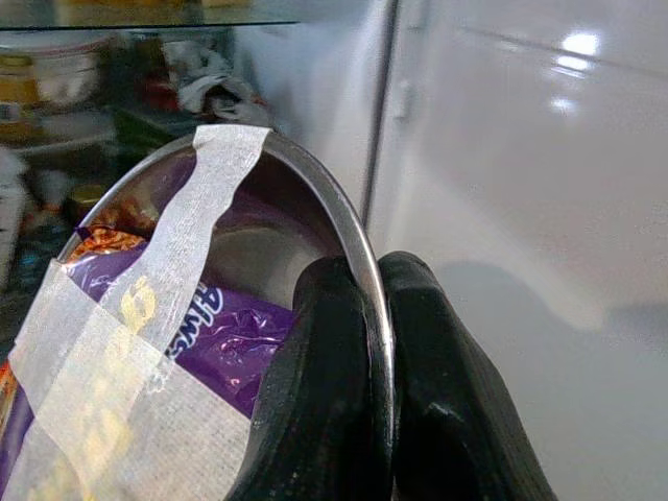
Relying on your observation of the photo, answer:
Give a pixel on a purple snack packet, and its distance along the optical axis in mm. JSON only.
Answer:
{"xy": [214, 325], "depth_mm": 111}

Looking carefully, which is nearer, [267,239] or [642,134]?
[267,239]

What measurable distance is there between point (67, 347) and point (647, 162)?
31.9 cm

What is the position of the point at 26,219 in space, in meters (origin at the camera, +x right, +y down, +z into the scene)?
(-0.310, -0.025, 0.430)

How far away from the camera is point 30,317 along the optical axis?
0.156 meters

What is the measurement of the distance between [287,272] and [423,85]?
311 millimetres

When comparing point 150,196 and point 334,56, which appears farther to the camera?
point 334,56

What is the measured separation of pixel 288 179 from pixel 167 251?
4.3 centimetres

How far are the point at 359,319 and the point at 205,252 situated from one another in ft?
0.210

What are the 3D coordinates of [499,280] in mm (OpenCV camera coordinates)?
(149, 32, 375)

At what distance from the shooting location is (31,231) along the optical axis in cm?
43.9

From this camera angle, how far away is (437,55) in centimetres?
36.7

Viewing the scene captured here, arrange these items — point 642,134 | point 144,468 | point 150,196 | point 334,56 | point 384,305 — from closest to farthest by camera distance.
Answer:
point 384,305 < point 144,468 < point 150,196 < point 642,134 < point 334,56

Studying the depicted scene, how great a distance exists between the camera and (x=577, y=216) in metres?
0.306

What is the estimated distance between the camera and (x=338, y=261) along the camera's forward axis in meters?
0.091

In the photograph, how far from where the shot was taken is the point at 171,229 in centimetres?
12.8

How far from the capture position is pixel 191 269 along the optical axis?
0.388 ft

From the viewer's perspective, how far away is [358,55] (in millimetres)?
449
